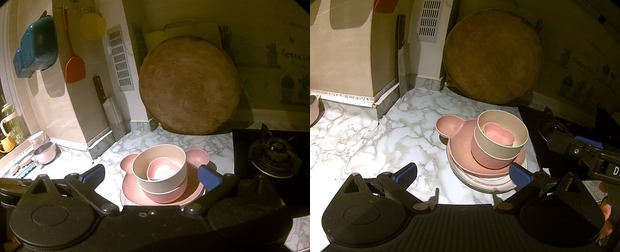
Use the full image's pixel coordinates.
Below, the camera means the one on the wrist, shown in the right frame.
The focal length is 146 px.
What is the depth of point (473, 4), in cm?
42.1
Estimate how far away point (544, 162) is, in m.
0.381
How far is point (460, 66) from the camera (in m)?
0.492
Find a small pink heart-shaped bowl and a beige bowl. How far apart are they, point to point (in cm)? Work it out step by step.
Small pink heart-shaped bowl: pixel (499, 134), depth ≈ 33.0 cm
Beige bowl: pixel (496, 143), depth ≈ 24.7 cm
Offset across the image ≈ 2.9 cm
Depth offset = 33.0 − 24.7 = 8.3 cm
Distance = √(offset across the image² + depth offset²) = √(2.9² + 8.3²) = 8.8 cm
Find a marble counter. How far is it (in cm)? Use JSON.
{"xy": [368, 139], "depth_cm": 32.3}
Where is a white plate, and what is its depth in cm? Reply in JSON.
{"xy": [484, 185], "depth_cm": 28.2}
